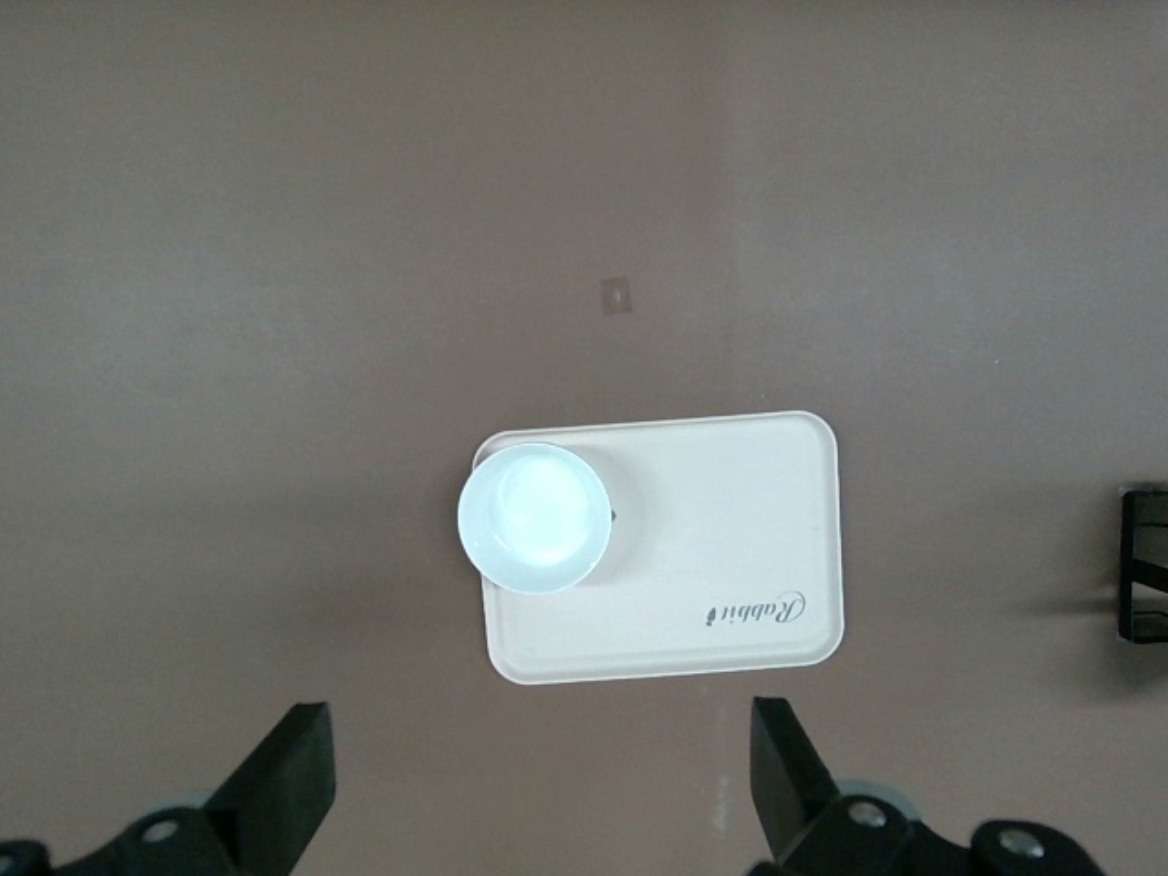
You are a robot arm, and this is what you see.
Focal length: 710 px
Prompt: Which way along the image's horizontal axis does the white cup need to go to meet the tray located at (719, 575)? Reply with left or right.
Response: right

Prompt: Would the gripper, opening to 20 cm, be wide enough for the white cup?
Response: yes

